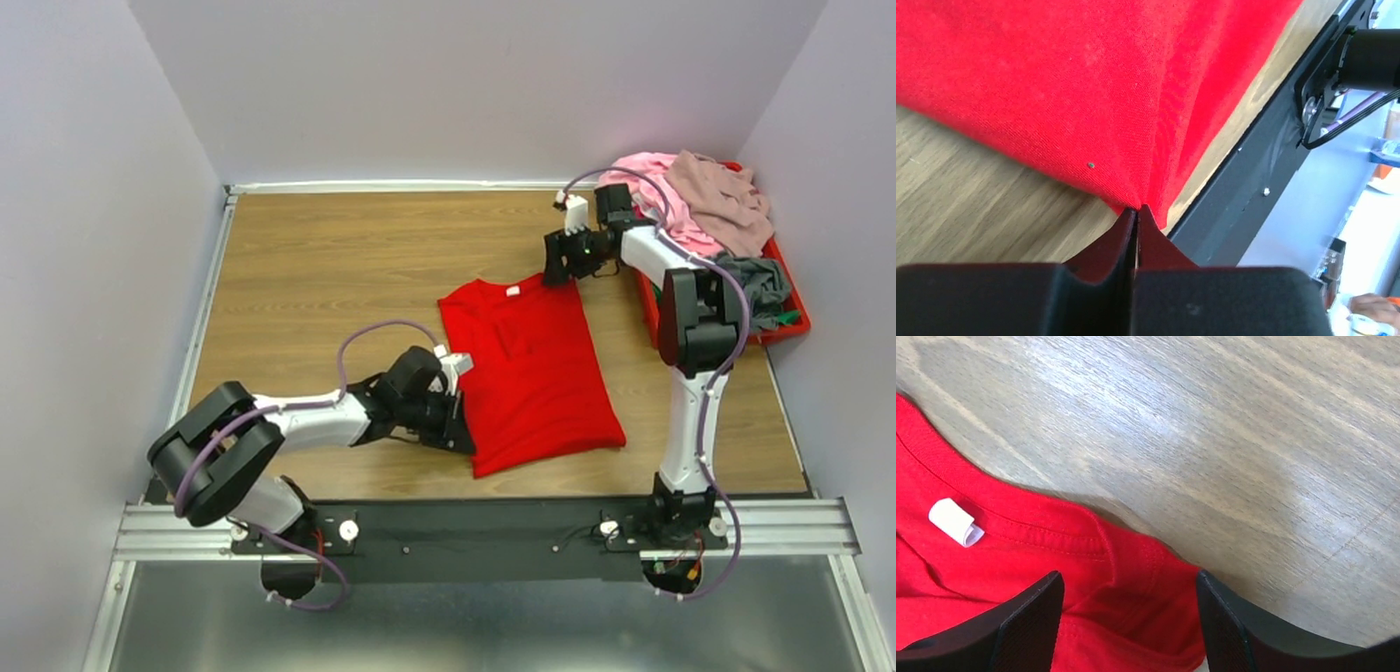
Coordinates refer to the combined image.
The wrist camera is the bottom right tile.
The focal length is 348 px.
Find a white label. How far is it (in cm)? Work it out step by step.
Pixel: (955, 521)
Edge pixels: (933, 504), (977, 541)
Span in pixels = sqrt((977 - 933)**2 + (541 - 504)**2) = 57 px
Real span ~ 2.9 cm
Distance = focal length * real span / span in pixels = 348 * 2.9 / 57 = 17.7 cm
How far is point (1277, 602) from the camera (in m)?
0.147
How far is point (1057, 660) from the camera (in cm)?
17.6
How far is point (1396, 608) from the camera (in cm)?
13.5
